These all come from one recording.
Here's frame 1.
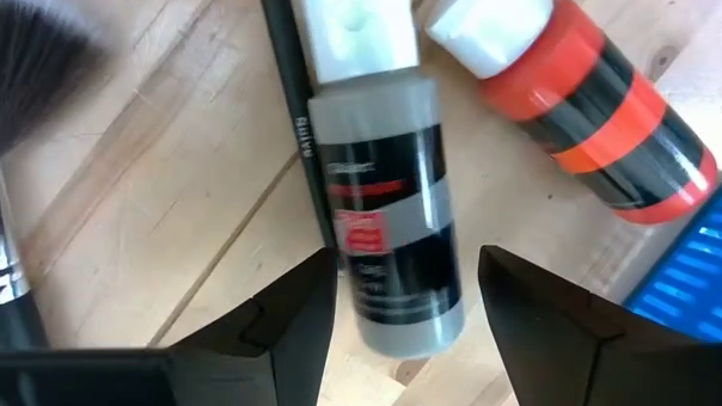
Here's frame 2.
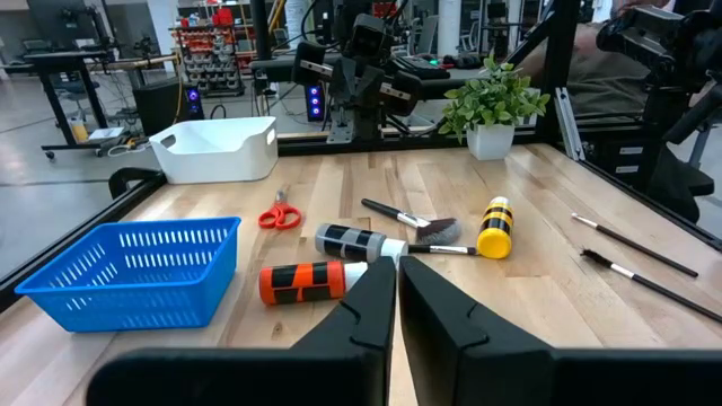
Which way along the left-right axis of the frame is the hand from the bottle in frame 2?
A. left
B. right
A.
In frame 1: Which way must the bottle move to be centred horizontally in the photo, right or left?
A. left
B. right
A.
